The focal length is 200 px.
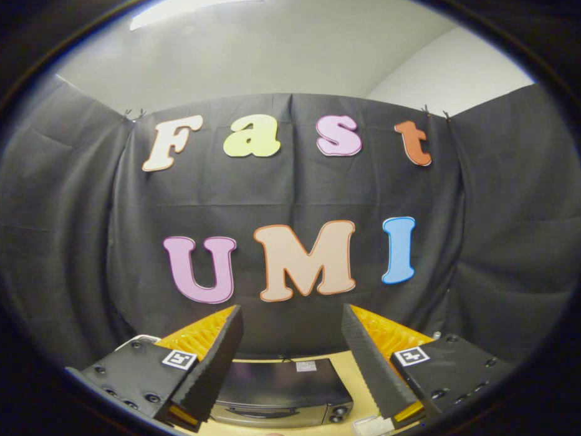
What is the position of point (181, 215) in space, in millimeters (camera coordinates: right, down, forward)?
(-437, -16, 740)

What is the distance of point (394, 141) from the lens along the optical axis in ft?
2.824

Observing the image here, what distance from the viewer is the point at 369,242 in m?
0.756

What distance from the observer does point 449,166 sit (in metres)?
0.843

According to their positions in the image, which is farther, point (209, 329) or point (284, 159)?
point (284, 159)

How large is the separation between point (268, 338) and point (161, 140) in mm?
1145

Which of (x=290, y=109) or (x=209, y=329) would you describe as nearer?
(x=209, y=329)

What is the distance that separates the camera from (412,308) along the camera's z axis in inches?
27.92

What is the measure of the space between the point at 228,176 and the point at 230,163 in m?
0.069

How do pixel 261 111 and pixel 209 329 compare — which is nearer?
pixel 209 329

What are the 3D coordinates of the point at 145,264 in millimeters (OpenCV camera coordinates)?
(-620, 216, 690)

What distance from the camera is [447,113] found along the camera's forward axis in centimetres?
95.3

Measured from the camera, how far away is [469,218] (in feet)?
2.477

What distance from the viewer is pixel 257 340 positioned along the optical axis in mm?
657

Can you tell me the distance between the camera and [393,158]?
0.838 meters

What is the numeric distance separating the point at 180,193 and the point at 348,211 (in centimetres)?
68.6

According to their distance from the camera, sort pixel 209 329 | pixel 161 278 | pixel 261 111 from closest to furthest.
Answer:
pixel 209 329
pixel 161 278
pixel 261 111

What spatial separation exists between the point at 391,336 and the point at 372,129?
103.5 cm

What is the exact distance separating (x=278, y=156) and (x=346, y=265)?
0.562m

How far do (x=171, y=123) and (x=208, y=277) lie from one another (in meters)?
0.902

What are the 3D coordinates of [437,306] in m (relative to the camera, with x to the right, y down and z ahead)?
(0.762, 0.517, 0.755)

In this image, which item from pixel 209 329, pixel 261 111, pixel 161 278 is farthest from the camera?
pixel 261 111

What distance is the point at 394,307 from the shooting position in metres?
0.708
